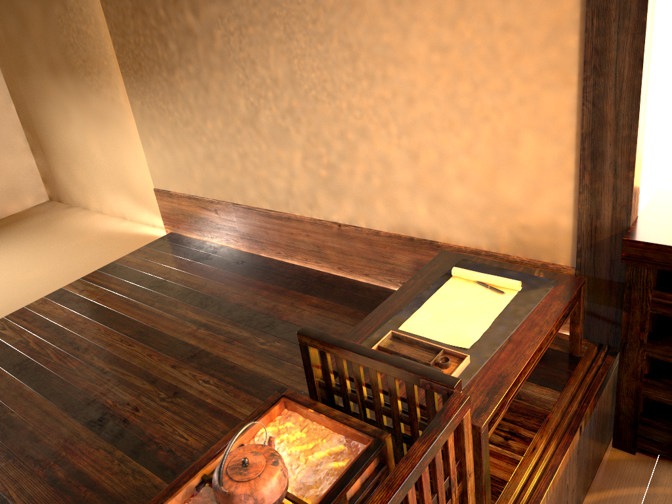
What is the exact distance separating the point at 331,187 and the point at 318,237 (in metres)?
0.33

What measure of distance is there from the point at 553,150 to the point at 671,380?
1035 millimetres

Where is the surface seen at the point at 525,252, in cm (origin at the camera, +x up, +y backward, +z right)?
(-7, -240, 78)

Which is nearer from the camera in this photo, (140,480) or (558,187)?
(140,480)

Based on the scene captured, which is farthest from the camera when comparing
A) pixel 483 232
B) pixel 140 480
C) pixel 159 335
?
pixel 159 335

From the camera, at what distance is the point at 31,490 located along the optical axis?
6.73ft

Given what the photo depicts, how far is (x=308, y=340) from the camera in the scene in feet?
5.91

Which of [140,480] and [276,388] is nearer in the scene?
[140,480]

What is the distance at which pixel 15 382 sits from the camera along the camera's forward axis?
8.74 ft

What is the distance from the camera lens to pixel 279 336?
2.70 m

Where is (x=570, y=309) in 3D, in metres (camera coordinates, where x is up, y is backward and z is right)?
(-0.27, -2.14, 0.86)

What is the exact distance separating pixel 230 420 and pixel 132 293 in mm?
1353

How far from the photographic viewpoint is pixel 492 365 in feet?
5.89

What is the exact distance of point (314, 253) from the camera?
3211 mm

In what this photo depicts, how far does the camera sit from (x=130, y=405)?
7.88 feet

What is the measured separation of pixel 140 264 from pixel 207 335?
3.53ft

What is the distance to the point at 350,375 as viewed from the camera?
1848 mm

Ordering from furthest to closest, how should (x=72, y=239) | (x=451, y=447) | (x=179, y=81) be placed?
(x=72, y=239) → (x=179, y=81) → (x=451, y=447)

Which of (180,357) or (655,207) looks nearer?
(655,207)

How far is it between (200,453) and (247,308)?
963 millimetres

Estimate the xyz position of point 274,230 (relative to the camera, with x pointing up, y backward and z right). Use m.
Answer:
(0.03, -3.34, -0.35)

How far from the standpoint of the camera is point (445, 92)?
2.32 meters

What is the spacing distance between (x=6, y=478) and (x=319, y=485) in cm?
129
